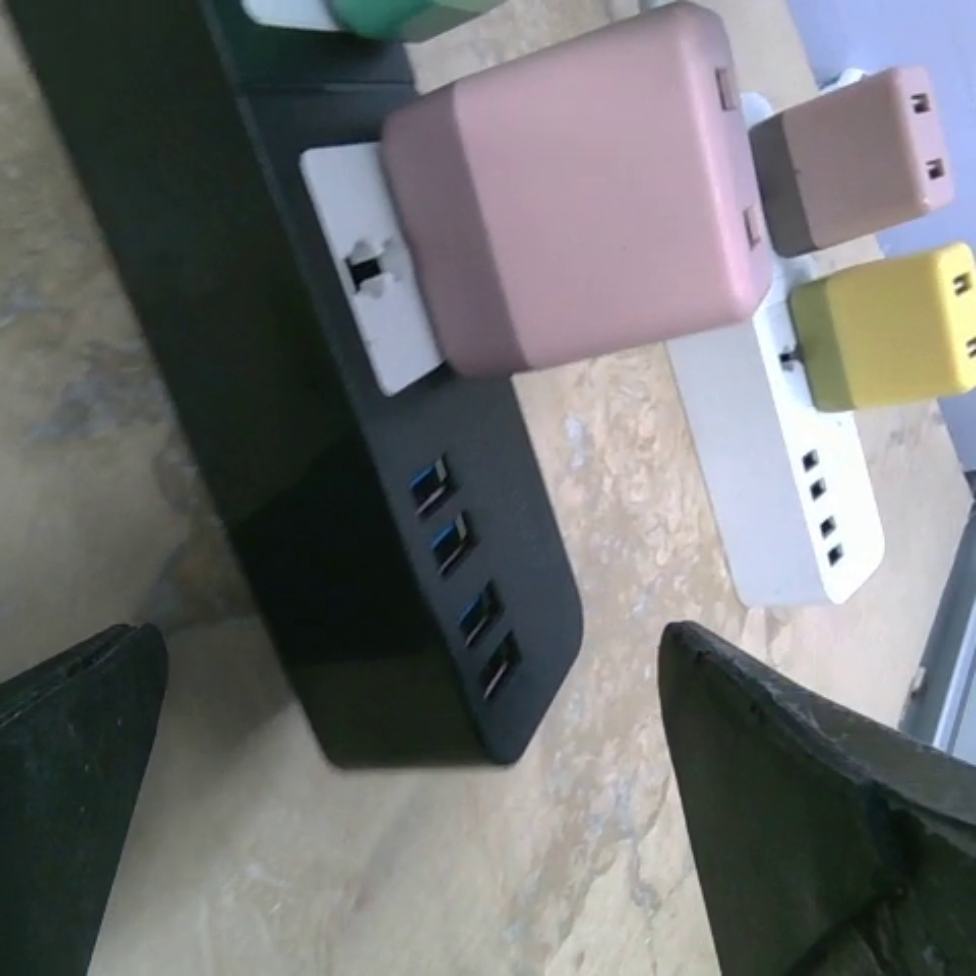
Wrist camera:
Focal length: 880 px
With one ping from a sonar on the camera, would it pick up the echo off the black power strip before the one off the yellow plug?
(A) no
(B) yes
B
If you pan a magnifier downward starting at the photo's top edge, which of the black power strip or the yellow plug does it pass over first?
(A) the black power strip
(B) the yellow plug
B
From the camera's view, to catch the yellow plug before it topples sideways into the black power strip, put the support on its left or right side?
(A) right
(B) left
B
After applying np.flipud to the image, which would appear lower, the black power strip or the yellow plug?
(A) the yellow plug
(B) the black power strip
A
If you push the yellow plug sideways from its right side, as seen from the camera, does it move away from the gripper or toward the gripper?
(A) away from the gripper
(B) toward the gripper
B
